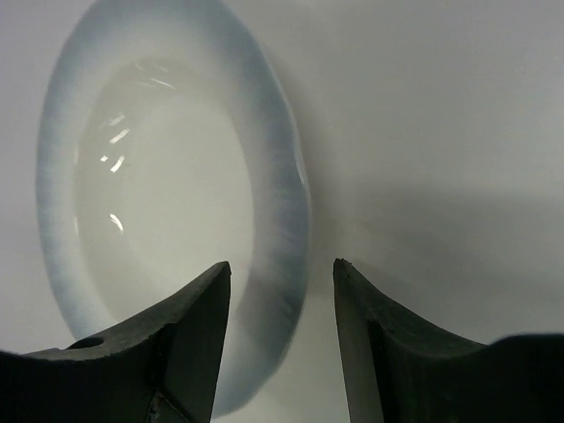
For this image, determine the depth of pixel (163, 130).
The camera is 20.4 cm from pixel (163, 130).

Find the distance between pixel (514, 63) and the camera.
Looks like 11.6 cm.

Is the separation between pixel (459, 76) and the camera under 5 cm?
Nope.

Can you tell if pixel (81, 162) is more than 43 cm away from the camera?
Nope.

